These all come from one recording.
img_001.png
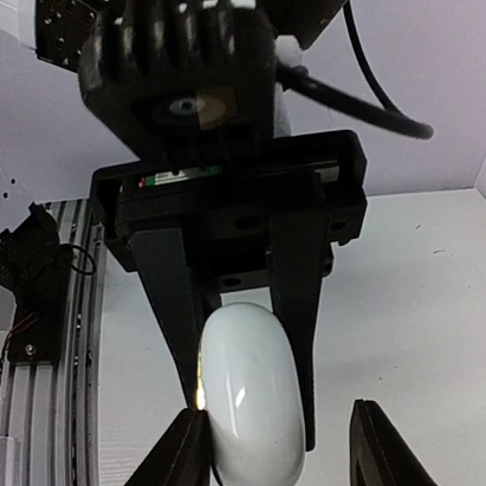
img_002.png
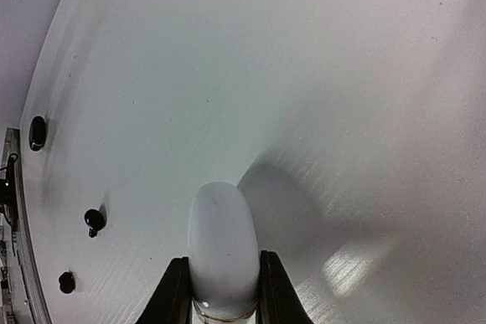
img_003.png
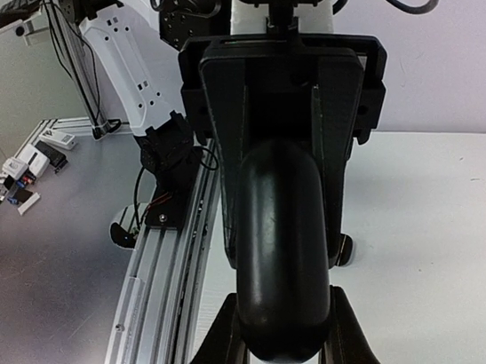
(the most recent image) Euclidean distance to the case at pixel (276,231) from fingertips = 0.036 metres.
